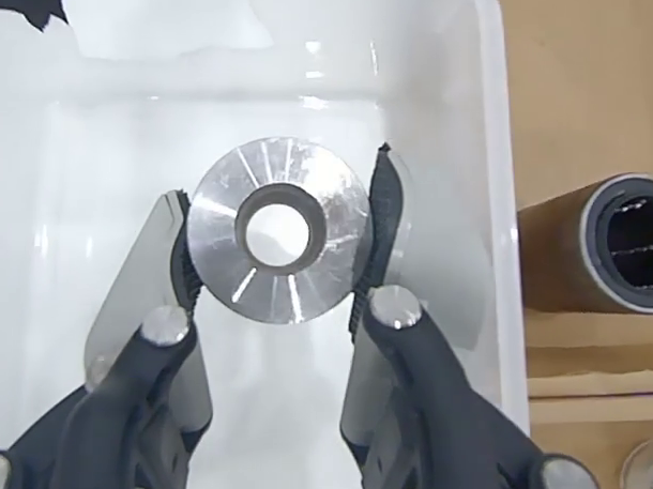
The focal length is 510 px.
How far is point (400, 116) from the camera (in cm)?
25.0
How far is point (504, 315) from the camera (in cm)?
14.9
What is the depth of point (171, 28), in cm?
19.5
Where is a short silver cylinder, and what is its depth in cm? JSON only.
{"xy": [260, 279], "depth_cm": 10.7}
